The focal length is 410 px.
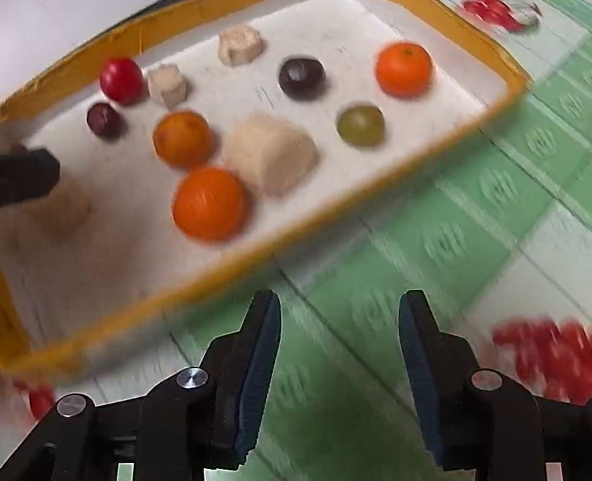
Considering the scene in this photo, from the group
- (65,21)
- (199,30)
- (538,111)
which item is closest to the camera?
(538,111)

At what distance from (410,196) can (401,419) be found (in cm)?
11.0

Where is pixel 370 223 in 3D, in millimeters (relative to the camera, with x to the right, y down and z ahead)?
(36, -8, 198)

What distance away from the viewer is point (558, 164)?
206 mm

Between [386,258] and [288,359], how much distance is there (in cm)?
6.5

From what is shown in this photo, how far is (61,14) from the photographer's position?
165.2 centimetres

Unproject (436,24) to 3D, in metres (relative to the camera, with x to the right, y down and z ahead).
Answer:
(0.086, -0.133, 0.219)

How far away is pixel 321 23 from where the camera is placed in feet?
0.875

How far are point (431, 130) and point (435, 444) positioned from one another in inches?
7.35

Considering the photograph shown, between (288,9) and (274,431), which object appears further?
(288,9)

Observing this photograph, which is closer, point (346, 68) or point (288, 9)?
point (346, 68)

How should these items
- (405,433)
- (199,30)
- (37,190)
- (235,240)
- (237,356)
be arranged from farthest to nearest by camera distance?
(199,30), (235,240), (405,433), (37,190), (237,356)

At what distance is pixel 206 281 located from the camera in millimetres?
141

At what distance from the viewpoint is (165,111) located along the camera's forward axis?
240mm

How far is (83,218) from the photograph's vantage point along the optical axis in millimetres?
209

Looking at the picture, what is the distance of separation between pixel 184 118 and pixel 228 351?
14.6 cm

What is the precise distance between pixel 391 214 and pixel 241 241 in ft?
0.246

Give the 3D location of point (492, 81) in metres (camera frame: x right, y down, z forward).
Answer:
(0.113, -0.091, 0.205)

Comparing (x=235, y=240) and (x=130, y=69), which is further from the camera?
(x=130, y=69)

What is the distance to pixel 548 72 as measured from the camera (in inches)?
9.40

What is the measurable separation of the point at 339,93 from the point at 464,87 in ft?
0.259

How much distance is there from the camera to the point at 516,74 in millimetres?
183

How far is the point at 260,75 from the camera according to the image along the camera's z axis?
0.811ft
